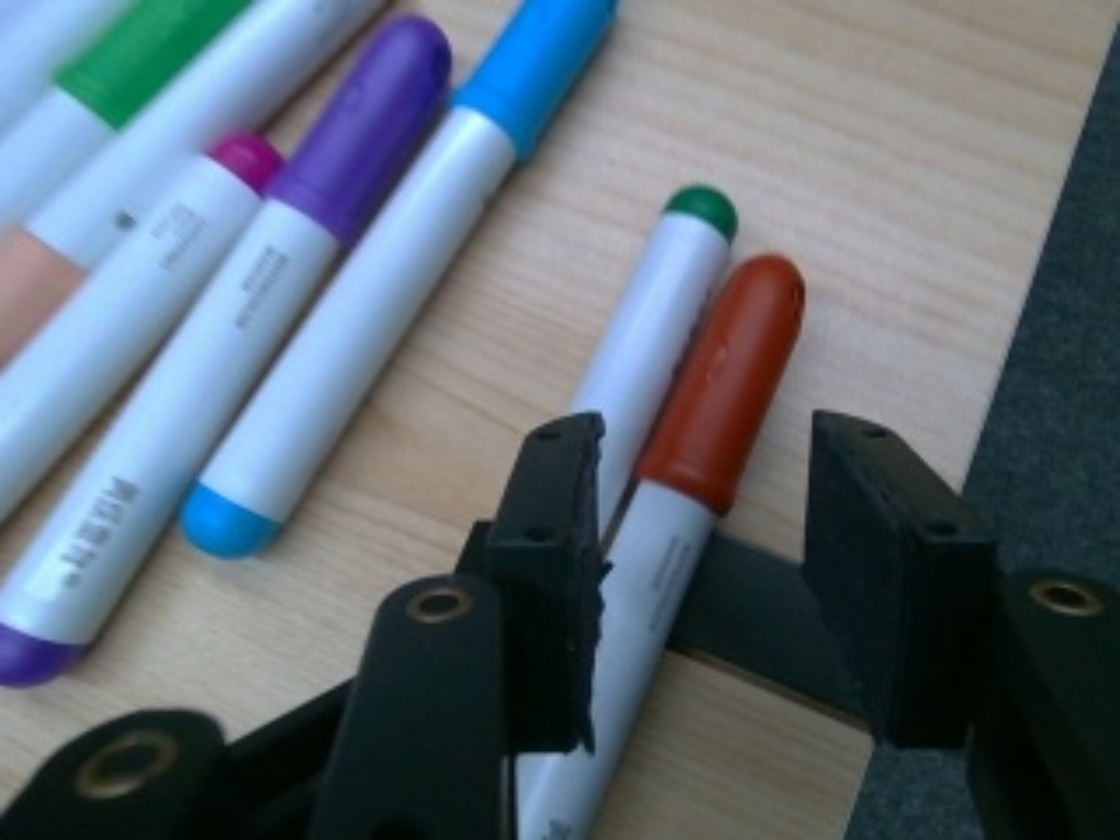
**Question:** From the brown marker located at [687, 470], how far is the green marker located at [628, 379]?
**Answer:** 2.0cm

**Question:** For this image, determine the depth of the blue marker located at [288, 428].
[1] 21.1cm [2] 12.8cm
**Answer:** [2] 12.8cm

